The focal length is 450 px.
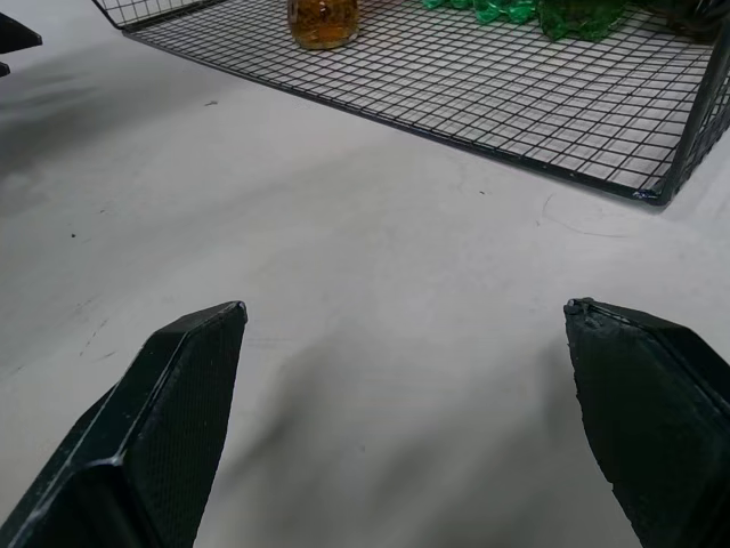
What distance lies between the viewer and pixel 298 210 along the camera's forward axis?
0.194 metres

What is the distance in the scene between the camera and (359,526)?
0.103 metres

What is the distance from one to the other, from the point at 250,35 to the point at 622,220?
339mm

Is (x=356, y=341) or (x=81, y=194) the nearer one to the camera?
(x=356, y=341)

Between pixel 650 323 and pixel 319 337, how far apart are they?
0.093 meters

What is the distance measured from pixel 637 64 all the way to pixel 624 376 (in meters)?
0.245

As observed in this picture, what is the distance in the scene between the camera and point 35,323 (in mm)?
167

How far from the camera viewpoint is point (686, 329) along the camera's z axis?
73 mm

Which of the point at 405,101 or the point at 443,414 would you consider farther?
the point at 405,101

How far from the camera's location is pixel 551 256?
154mm

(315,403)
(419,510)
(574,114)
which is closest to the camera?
(419,510)

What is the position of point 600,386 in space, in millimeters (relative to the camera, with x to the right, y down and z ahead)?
(45, 21, 83)

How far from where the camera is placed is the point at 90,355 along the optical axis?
15.2 centimetres

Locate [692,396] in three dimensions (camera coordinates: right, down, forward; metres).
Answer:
(0.047, 0.017, 0.062)

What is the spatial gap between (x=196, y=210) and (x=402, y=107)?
12.4cm

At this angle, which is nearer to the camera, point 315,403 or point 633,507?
point 633,507

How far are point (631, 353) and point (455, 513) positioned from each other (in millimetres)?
55

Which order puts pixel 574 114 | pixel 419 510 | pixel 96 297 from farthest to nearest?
1. pixel 574 114
2. pixel 96 297
3. pixel 419 510

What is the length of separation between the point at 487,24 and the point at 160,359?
1.143 feet

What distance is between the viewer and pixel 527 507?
99 millimetres

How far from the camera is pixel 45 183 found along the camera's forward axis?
24.4 centimetres

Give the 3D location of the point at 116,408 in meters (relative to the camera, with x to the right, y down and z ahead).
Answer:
(-0.033, 0.019, 0.062)

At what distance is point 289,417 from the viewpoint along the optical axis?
0.126m
